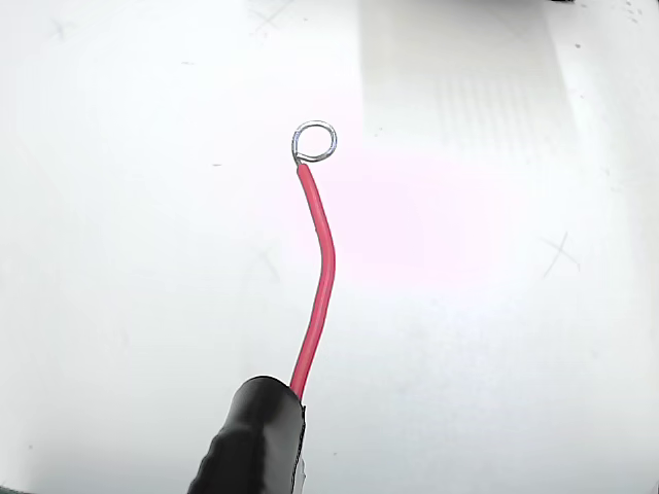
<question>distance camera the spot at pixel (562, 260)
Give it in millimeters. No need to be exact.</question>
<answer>255</answer>
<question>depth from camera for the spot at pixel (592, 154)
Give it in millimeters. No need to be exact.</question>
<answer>277</answer>
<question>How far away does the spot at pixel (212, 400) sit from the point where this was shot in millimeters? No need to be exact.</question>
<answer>230</answer>
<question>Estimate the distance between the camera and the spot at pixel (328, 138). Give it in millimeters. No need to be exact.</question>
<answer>277</answer>
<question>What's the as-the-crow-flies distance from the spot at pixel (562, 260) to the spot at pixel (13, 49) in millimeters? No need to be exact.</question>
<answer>270</answer>
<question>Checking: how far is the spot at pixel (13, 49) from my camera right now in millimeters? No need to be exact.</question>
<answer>299</answer>
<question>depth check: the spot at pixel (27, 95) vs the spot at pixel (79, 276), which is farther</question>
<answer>spot at pixel (27, 95)</answer>
